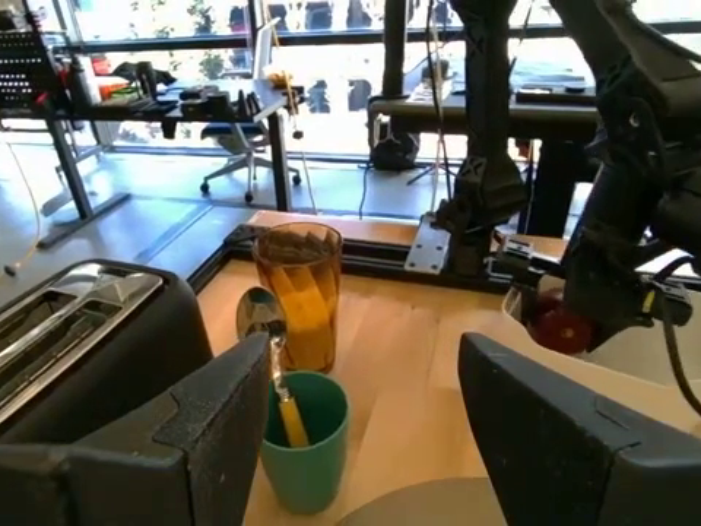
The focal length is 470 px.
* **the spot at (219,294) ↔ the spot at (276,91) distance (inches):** 72.1
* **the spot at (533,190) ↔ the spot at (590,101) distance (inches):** 7.2
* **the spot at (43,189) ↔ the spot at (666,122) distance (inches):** 144.8
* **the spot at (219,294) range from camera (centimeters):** 66.6
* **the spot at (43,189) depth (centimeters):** 314.7
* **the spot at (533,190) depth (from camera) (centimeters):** 95.4
